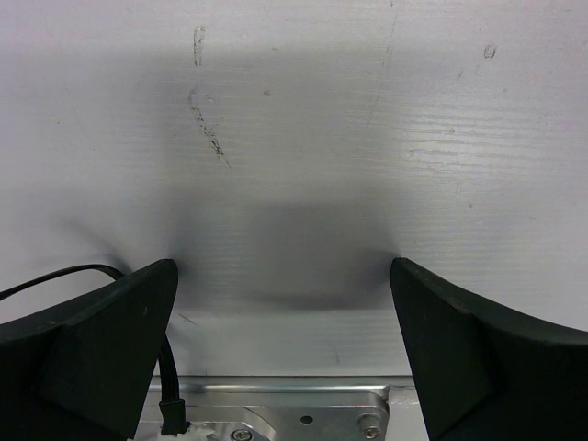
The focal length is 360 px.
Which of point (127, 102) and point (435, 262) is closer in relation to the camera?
point (127, 102)

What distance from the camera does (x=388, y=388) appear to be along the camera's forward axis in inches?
7.35

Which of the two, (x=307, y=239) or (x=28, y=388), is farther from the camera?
(x=307, y=239)

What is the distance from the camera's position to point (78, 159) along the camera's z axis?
5.20 inches

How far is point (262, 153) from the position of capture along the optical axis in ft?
0.426

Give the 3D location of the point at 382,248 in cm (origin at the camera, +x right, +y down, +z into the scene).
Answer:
(3.4, 1.0, 14.9)

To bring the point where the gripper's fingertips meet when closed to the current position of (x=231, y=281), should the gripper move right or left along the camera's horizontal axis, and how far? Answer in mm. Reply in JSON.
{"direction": "left", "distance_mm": 22}

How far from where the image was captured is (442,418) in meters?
0.097

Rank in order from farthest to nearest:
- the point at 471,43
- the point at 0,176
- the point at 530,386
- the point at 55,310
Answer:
the point at 0,176
the point at 471,43
the point at 55,310
the point at 530,386

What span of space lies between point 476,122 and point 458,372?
0.273ft

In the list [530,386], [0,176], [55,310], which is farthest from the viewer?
[0,176]

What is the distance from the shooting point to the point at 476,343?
7.8 centimetres

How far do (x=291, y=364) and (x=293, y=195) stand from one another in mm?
95

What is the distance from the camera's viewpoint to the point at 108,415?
9.5 centimetres

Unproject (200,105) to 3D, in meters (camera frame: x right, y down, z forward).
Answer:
(-0.034, -0.040, 0.122)

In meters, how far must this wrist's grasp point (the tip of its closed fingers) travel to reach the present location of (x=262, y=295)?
0.018

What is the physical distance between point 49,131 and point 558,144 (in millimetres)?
182

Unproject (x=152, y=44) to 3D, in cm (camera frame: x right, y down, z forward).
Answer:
(-4.7, -5.7, 11.3)

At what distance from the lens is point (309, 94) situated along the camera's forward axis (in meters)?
0.120

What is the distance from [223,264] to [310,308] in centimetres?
4.5

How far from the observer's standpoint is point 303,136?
127 mm

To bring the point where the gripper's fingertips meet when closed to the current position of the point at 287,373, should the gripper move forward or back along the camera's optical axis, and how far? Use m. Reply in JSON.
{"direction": "forward", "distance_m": 0.038}

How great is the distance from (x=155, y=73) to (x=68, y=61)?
28mm

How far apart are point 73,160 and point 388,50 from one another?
118 millimetres

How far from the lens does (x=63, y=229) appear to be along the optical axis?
14.6 centimetres

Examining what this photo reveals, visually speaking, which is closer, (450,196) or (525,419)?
(525,419)

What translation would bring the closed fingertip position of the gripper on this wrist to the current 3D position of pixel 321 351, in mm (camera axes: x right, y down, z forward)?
(19, 40, 30)
